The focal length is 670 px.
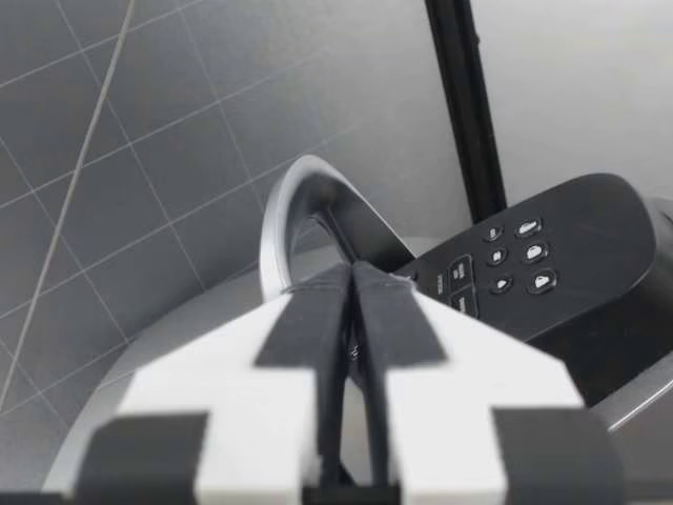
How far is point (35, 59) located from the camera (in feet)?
0.95

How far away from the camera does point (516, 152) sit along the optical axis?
0.45m

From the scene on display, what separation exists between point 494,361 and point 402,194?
1.200 ft

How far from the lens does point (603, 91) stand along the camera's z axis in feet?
1.53

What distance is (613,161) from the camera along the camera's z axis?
1.648ft

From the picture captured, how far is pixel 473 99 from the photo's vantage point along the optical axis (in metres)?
0.41

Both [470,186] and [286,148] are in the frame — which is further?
[470,186]

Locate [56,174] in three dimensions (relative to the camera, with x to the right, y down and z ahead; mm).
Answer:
(-140, -35, 311)

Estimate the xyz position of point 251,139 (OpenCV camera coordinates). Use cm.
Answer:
(-5.7, -5.9, 36.2)

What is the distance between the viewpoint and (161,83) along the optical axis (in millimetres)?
325

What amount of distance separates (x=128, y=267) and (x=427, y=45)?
216 mm

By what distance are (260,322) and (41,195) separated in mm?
264

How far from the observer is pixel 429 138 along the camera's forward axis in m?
0.43

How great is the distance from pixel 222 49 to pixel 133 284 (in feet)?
0.42

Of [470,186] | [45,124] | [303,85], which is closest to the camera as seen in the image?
[45,124]

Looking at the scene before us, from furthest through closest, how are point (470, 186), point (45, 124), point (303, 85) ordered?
1. point (470, 186)
2. point (303, 85)
3. point (45, 124)

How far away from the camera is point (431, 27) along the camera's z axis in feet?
1.32

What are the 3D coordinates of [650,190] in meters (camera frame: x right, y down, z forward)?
(0.236, -0.047, 0.542)

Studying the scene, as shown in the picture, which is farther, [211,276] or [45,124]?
[211,276]

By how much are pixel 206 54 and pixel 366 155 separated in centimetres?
11.6

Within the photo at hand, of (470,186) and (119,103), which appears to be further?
(470,186)

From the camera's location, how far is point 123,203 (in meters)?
0.33

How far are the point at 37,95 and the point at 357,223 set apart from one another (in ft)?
0.51
